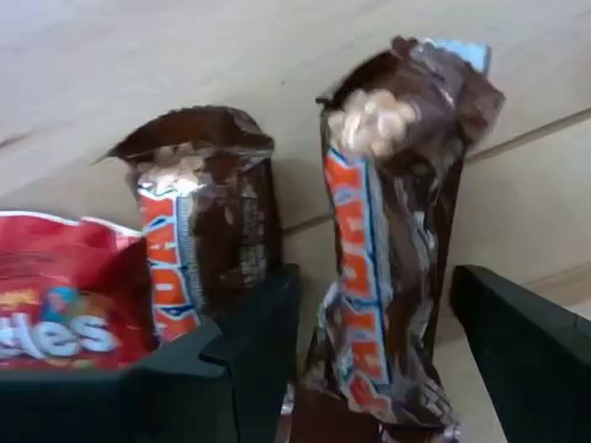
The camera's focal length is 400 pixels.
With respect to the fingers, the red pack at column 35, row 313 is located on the left.
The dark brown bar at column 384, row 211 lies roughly 3.8 centimeters from the fingertips.
